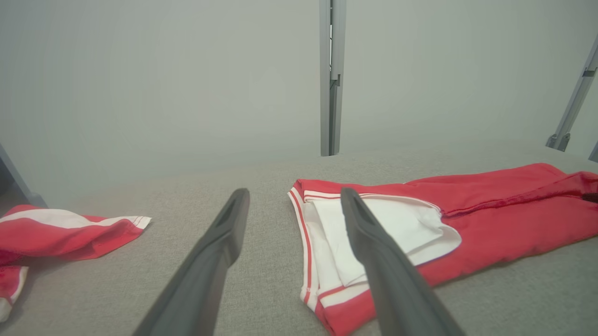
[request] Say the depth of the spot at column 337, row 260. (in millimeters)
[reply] 212 mm
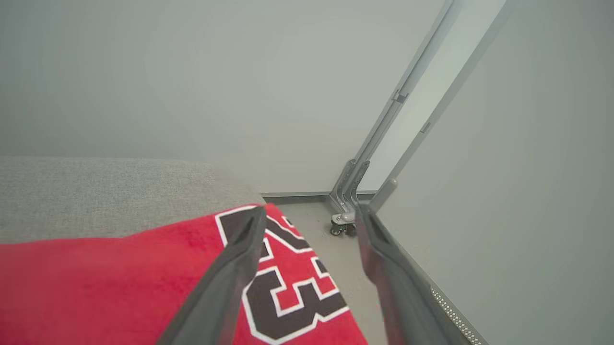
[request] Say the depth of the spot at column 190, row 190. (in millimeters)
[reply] 290 mm
